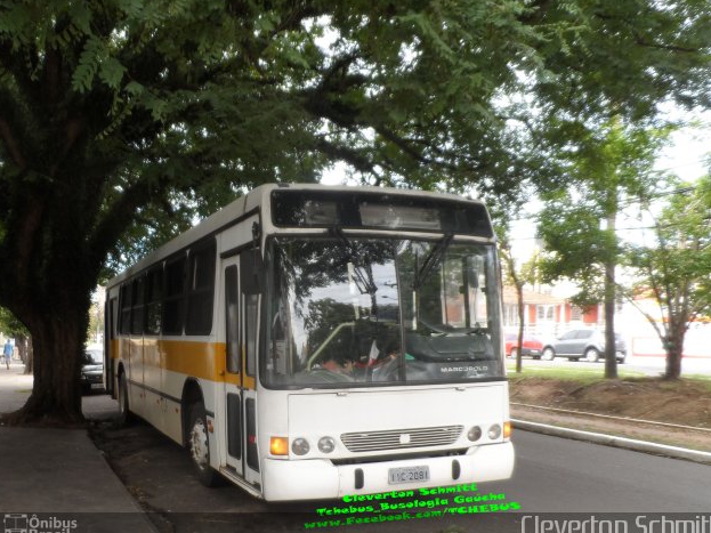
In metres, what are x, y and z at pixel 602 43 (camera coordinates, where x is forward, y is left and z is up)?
(8.53, -2.94, 2.66)

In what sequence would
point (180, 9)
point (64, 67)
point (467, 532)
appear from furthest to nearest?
point (64, 67)
point (467, 532)
point (180, 9)

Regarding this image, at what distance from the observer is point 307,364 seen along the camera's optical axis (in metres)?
5.97

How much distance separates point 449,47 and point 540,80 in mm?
882

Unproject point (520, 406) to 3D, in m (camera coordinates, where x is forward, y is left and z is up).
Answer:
(15.74, -3.64, -3.09)

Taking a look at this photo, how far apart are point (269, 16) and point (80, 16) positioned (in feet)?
5.26

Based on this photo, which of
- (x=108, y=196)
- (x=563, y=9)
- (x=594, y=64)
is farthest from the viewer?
(x=108, y=196)

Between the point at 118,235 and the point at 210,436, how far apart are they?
7520 mm

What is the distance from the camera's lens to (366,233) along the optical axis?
635 cm

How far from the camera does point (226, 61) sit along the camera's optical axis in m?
10.1

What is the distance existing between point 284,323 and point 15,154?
757cm

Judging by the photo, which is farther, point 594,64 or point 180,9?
point 594,64

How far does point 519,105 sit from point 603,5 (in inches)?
118

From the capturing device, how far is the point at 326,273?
20.2ft

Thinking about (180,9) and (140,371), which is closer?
(180,9)

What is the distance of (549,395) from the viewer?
54.0 feet

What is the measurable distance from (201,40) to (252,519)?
4.38 m

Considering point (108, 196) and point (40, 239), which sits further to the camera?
point (108, 196)

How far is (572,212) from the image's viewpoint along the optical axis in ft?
47.5

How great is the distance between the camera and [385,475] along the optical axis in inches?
231

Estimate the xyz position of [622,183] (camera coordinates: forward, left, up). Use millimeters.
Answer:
(14214, -5311, 1657)

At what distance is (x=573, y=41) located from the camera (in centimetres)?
816

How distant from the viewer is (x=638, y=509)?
6909 millimetres
